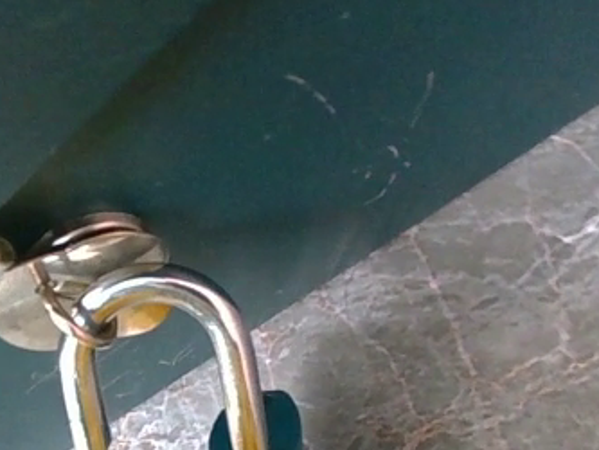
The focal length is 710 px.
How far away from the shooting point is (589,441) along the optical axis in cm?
8.4

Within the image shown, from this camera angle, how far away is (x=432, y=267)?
0.324 feet

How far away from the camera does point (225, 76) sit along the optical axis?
62mm

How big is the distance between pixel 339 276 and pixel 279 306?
0.01 m

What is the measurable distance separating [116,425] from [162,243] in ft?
0.21

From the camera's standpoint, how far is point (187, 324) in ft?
0.34

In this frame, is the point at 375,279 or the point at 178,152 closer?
the point at 178,152

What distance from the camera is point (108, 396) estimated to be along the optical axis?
0.12m

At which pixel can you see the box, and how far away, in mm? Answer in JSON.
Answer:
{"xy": [382, 63], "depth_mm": 68}

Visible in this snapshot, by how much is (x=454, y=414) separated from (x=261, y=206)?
39 mm

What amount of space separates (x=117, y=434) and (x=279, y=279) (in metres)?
0.05

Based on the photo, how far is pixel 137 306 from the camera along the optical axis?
0.257 ft

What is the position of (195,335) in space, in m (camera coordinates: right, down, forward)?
(-0.016, 0.017, 0.108)

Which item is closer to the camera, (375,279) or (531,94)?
(531,94)

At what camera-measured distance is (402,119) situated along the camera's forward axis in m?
0.08

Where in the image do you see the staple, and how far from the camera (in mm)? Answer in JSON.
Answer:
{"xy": [47, 288], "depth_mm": 72}

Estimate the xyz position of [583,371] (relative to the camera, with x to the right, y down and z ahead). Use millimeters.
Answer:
(35, 18, 85)

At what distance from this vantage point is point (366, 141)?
3.08 inches
